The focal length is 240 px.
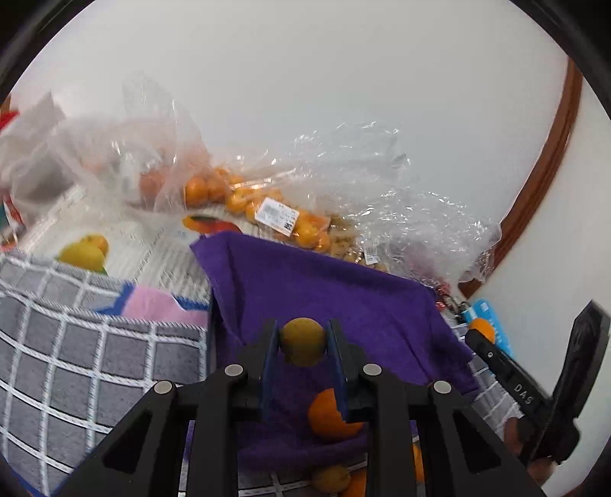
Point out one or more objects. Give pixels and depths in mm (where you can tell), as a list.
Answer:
- purple cloth [325,291]: 282 mm
- grey checked cloth [76,352]
- small yellow-orange kumquat [303,346]: 110 mm

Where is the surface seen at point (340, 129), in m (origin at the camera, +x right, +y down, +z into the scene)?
(0.052, -0.184, 0.279)

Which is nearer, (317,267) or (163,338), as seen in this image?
(163,338)

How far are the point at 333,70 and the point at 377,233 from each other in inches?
10.87

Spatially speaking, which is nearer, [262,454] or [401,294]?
[262,454]

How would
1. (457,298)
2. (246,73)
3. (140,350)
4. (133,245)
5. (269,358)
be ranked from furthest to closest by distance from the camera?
(457,298) > (246,73) > (133,245) > (140,350) > (269,358)

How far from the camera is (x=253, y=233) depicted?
0.313 metres

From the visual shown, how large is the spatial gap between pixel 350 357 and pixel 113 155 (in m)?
0.235

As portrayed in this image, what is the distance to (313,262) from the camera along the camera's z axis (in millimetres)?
275

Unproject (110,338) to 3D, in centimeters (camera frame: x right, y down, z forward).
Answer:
(-14.3, 5.5, 12.6)

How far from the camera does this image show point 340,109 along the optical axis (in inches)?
12.56

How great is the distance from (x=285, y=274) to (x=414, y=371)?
19.8cm

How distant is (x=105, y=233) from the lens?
0.613 feet

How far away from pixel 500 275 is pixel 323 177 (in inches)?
24.82

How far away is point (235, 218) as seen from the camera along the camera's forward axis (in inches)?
12.63

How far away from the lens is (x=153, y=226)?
0.231 metres

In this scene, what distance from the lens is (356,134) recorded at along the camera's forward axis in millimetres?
281

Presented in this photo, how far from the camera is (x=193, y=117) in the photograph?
29.1 centimetres
